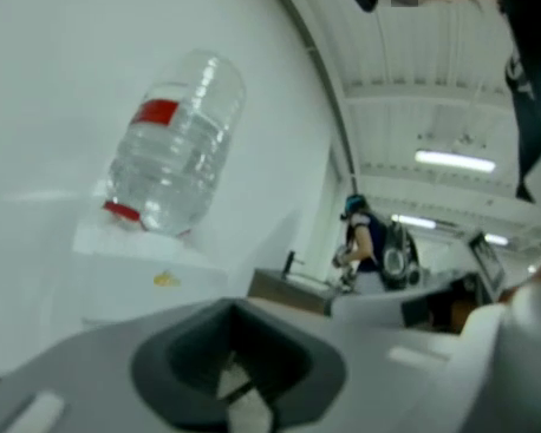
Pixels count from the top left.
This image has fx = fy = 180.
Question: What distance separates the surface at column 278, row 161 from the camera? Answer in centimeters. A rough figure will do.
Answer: The depth is 115 cm.

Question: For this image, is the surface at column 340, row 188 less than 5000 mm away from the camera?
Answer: yes

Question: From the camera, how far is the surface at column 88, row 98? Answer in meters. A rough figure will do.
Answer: Roughly 0.26 m.

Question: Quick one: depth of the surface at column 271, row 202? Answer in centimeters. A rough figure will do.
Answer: Its depth is about 115 cm.

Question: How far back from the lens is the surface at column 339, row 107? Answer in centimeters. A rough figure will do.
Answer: Estimated at 202 cm.

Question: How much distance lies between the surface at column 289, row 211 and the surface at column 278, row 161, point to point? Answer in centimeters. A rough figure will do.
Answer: They're about 43 cm apart.

